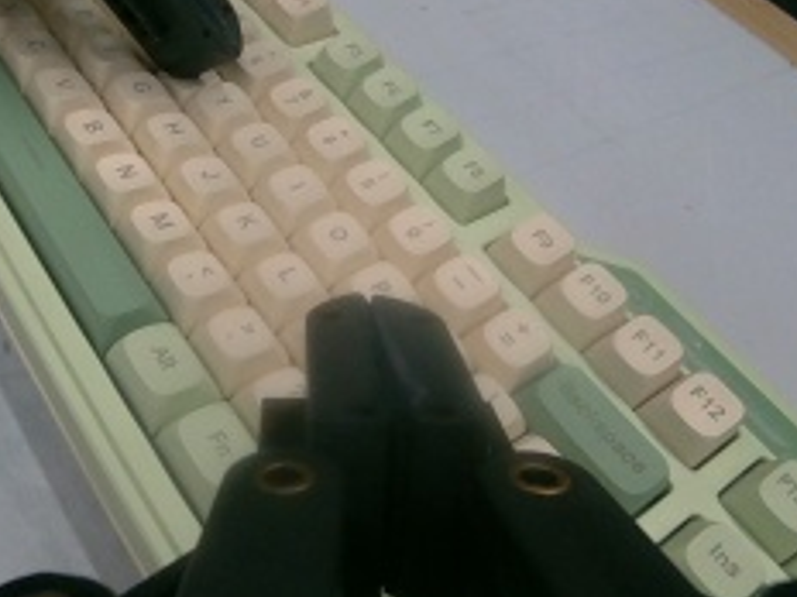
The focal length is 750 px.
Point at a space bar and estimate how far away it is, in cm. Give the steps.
Location: (104, 289)
Endpoints: (8, 204), (62, 168)
Size in pixels = √((62 − 8)² + (204 − 168)²) = 65 px
Physical size ≈ 1.6 cm
Distance from the camera = focal length × physical size ÷ size in pixels = 750 × 1.6 ÷ 65 = 18.5 cm
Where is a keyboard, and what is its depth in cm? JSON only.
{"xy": [173, 207], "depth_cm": 18.9}
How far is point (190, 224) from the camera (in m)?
0.187
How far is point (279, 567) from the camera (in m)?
0.062
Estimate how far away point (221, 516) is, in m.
0.068
